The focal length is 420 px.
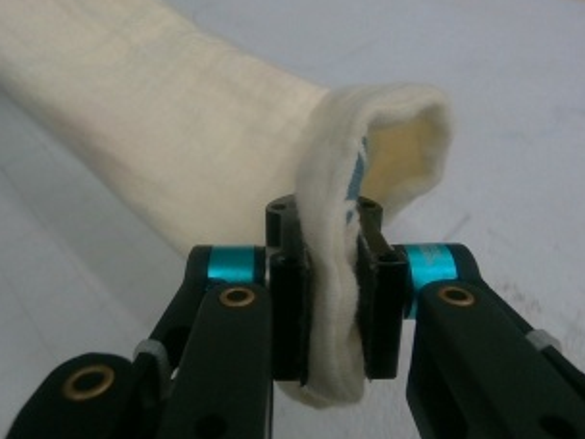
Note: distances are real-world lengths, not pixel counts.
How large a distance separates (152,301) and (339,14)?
27.3 centimetres

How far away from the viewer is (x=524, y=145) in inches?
8.76

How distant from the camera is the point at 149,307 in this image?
0.164 metres

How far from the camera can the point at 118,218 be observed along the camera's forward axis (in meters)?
0.194

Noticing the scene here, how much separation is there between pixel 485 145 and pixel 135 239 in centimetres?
18.3

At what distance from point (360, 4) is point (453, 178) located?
0.208 meters

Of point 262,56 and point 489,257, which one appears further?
point 262,56

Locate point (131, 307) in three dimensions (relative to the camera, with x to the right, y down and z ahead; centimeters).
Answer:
(-6.4, 3.5, 16.3)

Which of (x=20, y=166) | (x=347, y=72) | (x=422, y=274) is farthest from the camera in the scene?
(x=347, y=72)

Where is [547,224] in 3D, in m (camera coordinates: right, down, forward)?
(0.112, 0.002, 0.188)

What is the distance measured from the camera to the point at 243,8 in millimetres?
344

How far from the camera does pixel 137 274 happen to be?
174mm

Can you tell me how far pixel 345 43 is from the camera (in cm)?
30.0

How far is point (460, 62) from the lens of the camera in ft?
0.914

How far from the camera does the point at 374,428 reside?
0.442 ft

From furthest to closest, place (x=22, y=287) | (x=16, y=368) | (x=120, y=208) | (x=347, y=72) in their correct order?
(x=347, y=72), (x=120, y=208), (x=22, y=287), (x=16, y=368)

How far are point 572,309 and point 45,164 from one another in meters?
0.255

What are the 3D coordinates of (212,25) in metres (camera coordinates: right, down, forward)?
(-0.063, -0.152, 0.324)

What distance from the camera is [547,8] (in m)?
0.330

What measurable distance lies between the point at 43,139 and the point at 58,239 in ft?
0.268

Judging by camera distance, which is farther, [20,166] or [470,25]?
[470,25]

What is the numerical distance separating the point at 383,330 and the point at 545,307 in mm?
128
